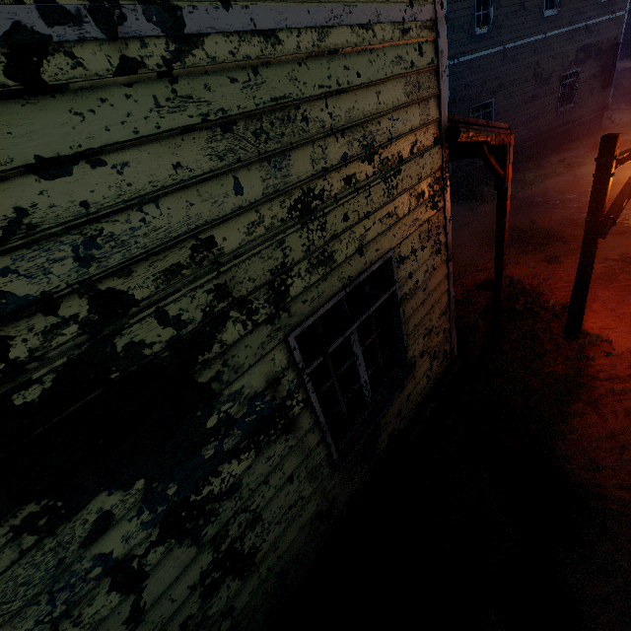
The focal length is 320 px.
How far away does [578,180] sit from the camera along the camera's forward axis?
1225 centimetres

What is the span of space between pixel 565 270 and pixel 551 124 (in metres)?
13.0

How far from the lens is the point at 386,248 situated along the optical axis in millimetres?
2883

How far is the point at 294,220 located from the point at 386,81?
145cm

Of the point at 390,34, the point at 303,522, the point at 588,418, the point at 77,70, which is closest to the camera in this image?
the point at 77,70

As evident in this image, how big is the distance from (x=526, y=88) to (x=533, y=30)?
2.02 meters

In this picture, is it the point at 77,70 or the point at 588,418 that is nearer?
the point at 77,70

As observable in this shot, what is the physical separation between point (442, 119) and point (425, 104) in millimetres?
325

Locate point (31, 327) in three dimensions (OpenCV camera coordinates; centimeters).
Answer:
(-108, 5, 120)

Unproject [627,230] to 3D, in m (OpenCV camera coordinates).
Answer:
(8.35, -2.28, 8.45)

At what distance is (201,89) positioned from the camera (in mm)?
1479

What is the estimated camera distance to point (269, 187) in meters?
1.84

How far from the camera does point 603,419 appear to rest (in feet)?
14.8

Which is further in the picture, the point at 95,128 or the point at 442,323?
the point at 442,323

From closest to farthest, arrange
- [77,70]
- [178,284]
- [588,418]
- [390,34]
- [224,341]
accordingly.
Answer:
[77,70]
[178,284]
[224,341]
[390,34]
[588,418]

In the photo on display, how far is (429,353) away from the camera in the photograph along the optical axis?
13.4ft

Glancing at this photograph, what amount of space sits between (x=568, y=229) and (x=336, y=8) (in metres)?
10.4

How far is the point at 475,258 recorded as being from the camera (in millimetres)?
9273

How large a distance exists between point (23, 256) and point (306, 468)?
2.32 metres

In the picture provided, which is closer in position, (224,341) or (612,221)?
(224,341)

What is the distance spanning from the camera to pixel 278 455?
2.34 m

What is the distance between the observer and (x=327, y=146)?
213 centimetres

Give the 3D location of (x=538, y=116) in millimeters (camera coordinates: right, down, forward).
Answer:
(10717, -9534, 15141)
